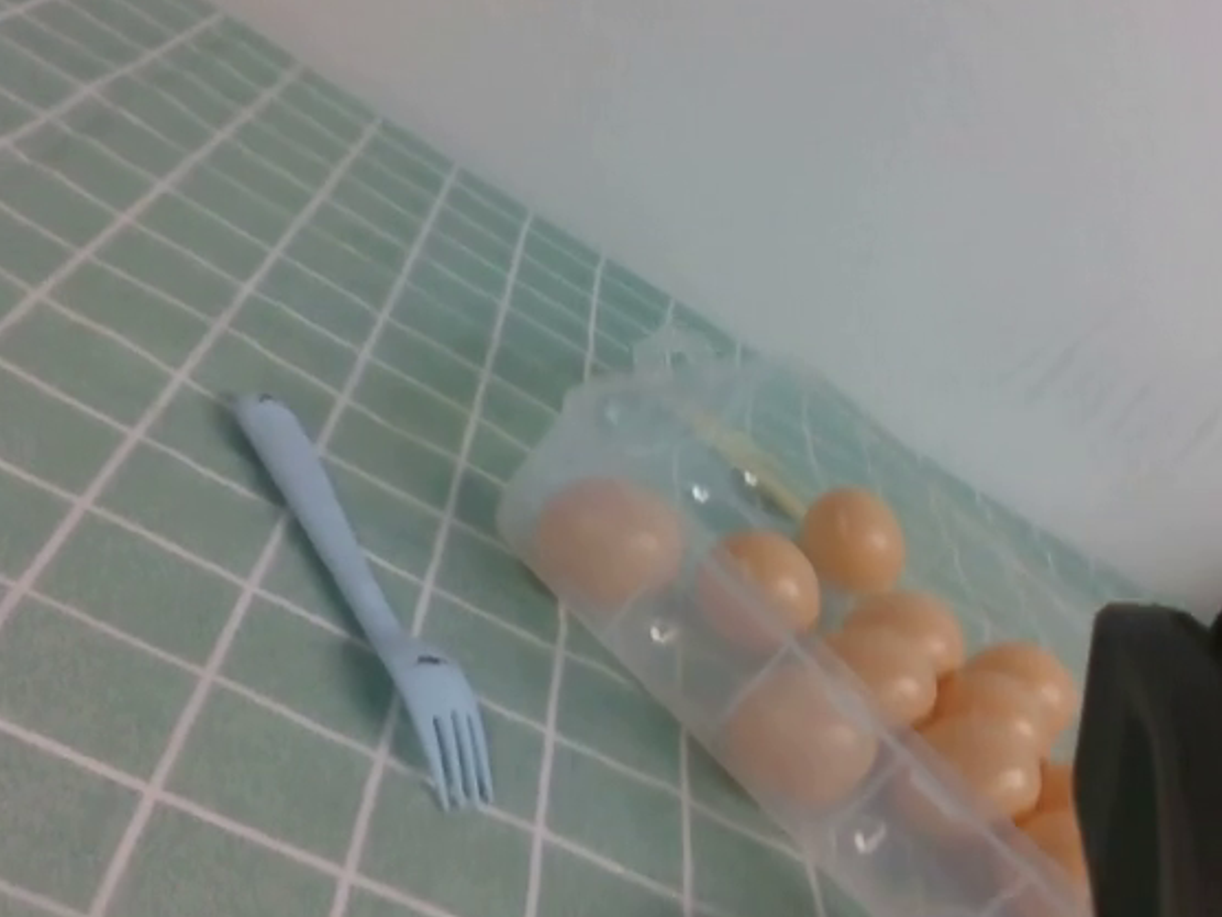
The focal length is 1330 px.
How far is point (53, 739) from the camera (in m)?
0.29
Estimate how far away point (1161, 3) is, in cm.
70.3
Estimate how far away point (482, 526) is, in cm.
45.2
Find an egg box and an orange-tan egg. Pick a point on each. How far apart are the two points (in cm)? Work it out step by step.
Egg box: pixel (590, 498), depth ≈ 41.9 cm
Orange-tan egg: pixel (886, 663), depth ≈ 45.1 cm
Difference in the image plane ≈ 11.3 cm
Depth difference = 45.1 − 41.9 = 3.2 cm
Distance = √(difference in the image plane² + depth difference²) = √(11.3² + 3.2²) = 11.7 cm
